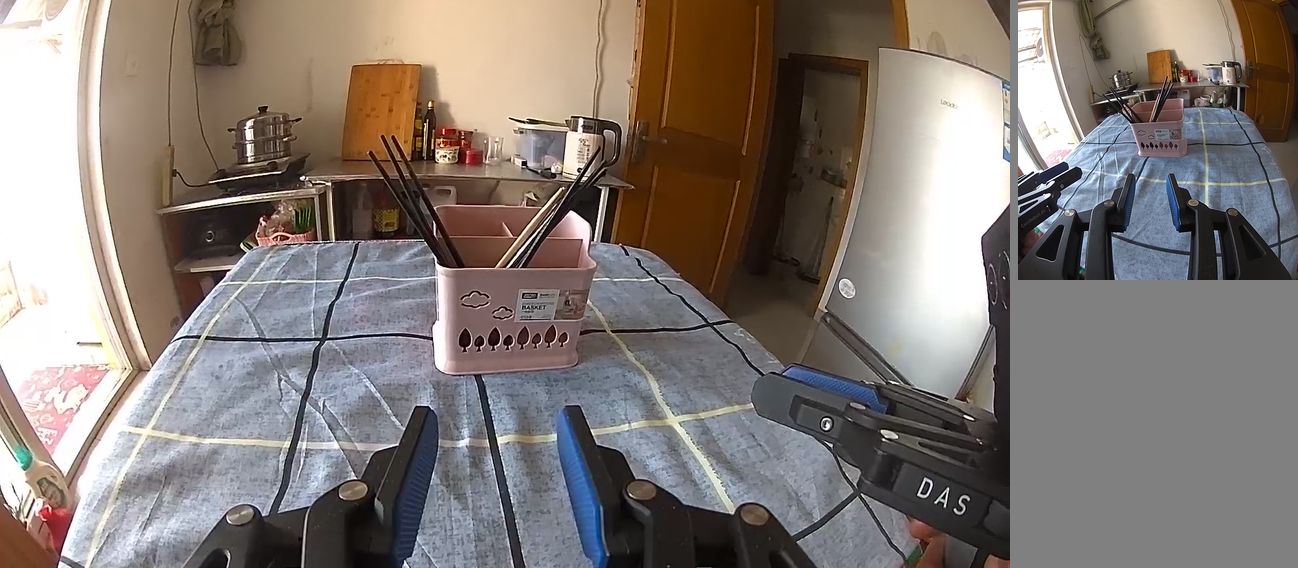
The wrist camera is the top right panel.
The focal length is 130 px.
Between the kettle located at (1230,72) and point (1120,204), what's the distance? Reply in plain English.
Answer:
A straight line from the kettle located at (1230,72) to point (1120,204) would be 136.7cm long.
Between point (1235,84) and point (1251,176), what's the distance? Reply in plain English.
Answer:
A straight line from point (1235,84) to point (1251,176) would be 118.1cm long.
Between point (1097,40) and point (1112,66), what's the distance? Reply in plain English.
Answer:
A straight line from point (1097,40) to point (1112,66) would be 49.0cm long.
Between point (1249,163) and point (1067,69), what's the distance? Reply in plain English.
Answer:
A straight line from point (1249,163) to point (1067,69) would be 176.3cm long.
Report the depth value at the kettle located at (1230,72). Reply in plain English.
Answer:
The camera's distance to the kettle located at (1230,72) comes out to 100.8cm.
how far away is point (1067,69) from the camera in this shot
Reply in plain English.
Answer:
Point (1067,69) sits 111.3cm from the camera.
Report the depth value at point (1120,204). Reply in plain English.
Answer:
The camera's distance to point (1120,204) comes out to 7.6cm.
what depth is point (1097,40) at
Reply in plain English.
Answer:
Point (1097,40) lies at roughly 133.8cm from the camera.
